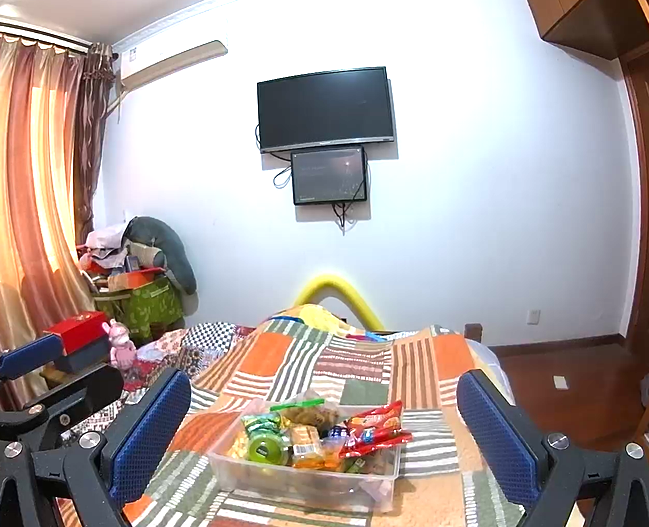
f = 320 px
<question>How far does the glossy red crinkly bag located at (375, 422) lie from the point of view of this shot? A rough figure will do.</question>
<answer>0.4 m</answer>
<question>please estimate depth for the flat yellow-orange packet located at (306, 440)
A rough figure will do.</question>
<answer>0.4 m</answer>
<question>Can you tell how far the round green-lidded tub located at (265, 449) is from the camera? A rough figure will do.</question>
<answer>0.4 m</answer>
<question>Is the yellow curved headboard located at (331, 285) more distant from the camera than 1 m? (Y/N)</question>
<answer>Y</answer>
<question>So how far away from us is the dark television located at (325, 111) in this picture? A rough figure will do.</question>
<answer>1.6 m</answer>
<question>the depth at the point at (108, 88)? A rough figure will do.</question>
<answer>1.8 m</answer>
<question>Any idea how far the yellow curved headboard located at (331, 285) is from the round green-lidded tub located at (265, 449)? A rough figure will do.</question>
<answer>1.5 m</answer>
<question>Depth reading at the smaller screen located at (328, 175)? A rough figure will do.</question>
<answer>1.6 m</answer>
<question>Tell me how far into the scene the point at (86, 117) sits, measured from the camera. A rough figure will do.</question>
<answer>1.6 m</answer>
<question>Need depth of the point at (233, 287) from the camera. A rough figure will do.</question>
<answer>1.9 m</answer>
